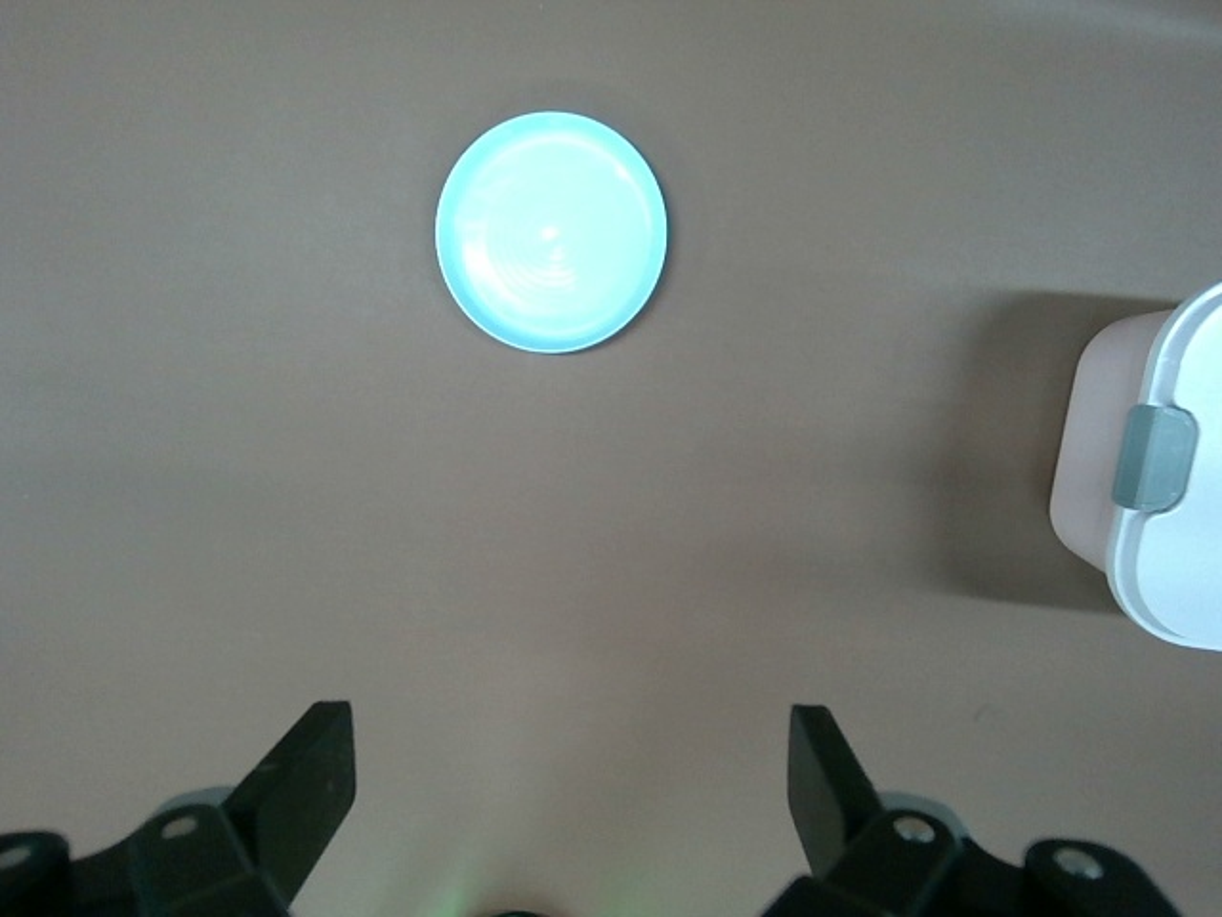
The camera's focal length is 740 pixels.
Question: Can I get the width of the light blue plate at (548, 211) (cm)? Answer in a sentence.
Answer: Edge to edge, the light blue plate at (548, 211) spans 18.5 centimetres.

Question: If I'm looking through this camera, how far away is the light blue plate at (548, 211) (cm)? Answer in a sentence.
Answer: The light blue plate at (548, 211) appears at a camera distance of 59.7 centimetres.

